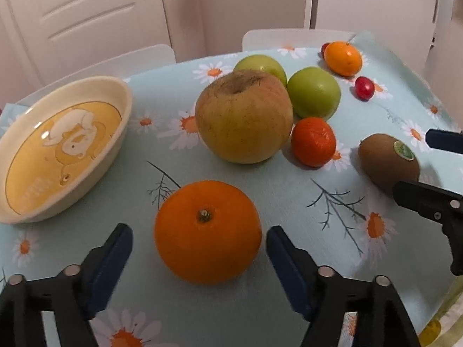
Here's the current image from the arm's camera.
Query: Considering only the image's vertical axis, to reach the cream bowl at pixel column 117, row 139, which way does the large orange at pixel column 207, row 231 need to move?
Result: Up.
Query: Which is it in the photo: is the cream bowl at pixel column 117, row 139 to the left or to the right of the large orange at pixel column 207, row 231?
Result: Left.
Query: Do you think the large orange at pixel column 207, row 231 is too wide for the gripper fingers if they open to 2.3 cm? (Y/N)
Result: Y.
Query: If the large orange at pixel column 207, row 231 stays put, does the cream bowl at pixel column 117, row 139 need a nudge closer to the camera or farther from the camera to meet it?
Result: Closer.
